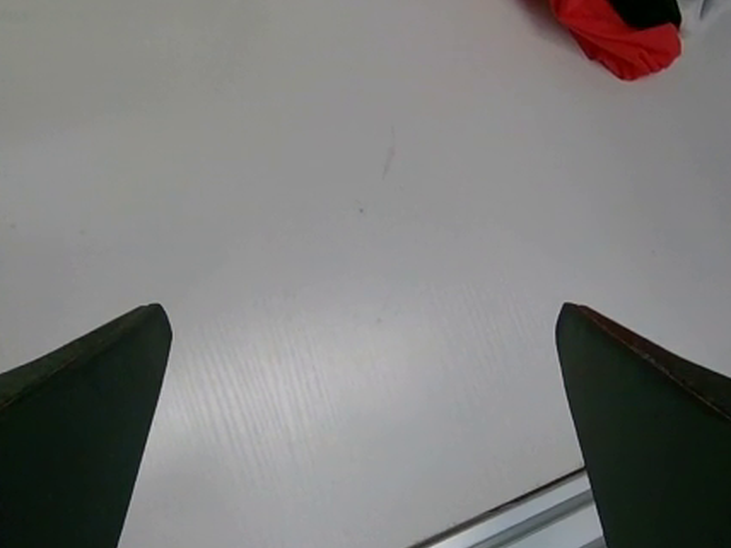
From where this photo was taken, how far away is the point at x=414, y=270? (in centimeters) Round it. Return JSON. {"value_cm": 44}
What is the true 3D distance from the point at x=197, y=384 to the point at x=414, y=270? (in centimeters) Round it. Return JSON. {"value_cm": 15}
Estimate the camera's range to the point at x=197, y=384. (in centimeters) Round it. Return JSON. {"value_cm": 37}
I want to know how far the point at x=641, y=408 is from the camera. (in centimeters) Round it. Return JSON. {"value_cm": 11}
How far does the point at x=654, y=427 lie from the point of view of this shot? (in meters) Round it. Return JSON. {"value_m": 0.10}
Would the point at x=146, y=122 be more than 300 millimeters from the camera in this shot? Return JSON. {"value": true}
